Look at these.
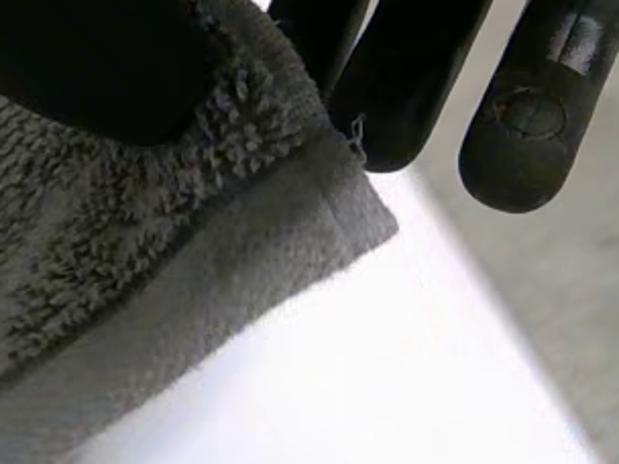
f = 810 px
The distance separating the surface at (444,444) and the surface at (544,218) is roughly 7.9 inches.
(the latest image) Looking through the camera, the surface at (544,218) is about 25.3 inches away.
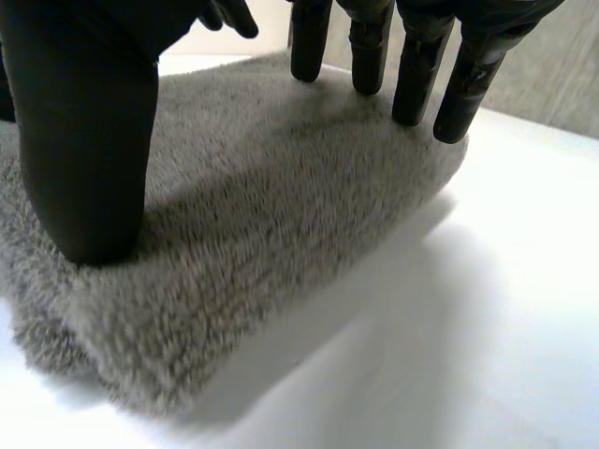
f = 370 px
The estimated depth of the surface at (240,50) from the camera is 30.4 inches.
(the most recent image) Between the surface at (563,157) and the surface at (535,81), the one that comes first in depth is the surface at (563,157).
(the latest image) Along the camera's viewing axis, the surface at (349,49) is 29.7 inches out.
